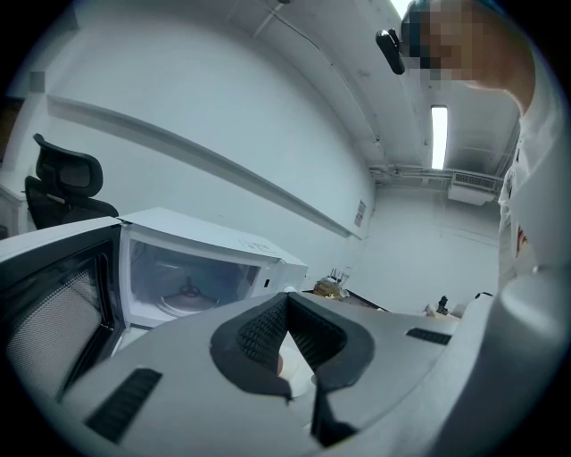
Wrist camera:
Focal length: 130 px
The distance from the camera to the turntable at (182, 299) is 300 mm.
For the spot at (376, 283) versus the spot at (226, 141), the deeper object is the spot at (376, 283).
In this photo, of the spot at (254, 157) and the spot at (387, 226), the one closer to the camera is the spot at (254, 157).
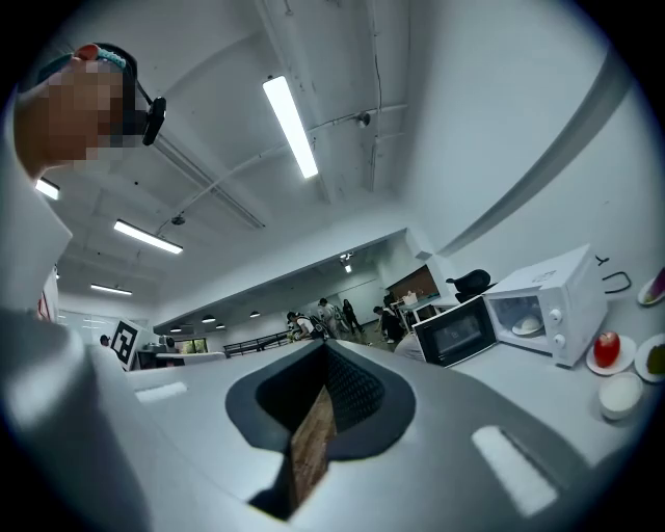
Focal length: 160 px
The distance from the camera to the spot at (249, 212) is 2864 mm.
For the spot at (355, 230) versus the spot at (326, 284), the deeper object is the spot at (326, 284).
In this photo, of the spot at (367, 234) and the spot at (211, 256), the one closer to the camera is the spot at (367, 234).
